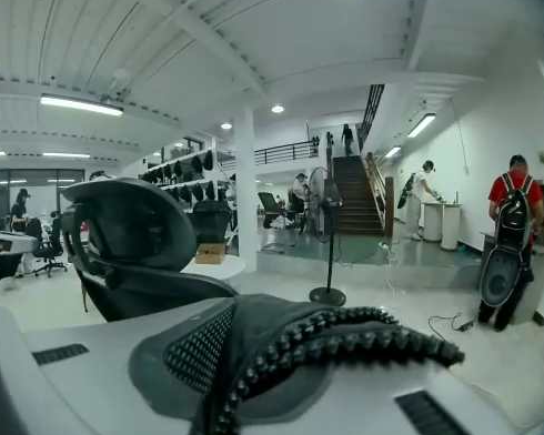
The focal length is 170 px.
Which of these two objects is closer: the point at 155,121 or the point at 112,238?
the point at 112,238

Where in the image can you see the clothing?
(330, 339)

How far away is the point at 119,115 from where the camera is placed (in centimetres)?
204.3

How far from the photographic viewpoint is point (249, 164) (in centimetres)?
245.0

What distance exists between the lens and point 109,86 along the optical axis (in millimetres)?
1280

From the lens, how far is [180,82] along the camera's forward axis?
69.97 inches

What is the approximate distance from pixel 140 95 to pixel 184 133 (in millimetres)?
1239

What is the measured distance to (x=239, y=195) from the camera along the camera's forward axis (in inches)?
98.16

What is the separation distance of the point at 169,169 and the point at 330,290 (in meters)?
2.984

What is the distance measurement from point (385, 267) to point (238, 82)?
3327mm

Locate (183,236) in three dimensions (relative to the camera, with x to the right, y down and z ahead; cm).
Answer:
(-14.7, 3.4, 25.6)

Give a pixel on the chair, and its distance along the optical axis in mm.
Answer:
(131, 245), 229 mm

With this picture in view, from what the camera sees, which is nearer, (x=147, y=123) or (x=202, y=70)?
(x=202, y=70)

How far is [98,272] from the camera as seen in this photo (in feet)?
0.639

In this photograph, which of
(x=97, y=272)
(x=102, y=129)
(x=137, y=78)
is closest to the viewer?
(x=97, y=272)

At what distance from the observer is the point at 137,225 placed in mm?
227

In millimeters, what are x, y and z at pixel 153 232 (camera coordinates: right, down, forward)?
(-198, 26, 239)

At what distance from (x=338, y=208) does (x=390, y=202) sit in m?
2.523

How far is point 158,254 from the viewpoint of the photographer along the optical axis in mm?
239
